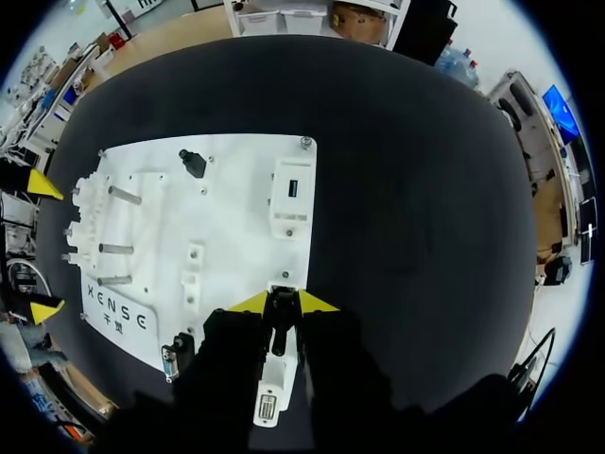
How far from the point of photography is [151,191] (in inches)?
6.27

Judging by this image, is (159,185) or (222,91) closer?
(159,185)

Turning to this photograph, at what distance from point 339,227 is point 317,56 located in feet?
0.740

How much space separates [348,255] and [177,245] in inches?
5.62

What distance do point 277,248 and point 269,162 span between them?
0.071 meters

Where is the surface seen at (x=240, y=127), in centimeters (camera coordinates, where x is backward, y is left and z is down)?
(-17.6, 5.0, -9.2)

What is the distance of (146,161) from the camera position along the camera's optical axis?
6.63 inches

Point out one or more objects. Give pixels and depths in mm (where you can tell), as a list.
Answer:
- small pale socket [285,285]
- white block [290,194]: 133 mm
- small dark plug [281,321]

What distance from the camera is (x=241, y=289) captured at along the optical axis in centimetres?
14.3

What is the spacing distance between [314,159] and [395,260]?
4.29 inches

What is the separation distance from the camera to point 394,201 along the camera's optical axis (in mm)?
159

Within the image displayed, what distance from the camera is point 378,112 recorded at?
176 mm

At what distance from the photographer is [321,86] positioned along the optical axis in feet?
0.601

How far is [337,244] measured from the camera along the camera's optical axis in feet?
0.506

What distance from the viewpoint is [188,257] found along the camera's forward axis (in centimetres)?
14.9

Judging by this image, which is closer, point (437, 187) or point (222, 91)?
point (437, 187)

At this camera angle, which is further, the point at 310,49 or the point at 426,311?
the point at 310,49

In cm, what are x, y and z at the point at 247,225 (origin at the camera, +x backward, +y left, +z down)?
(-15.2, 3.4, 0.3)
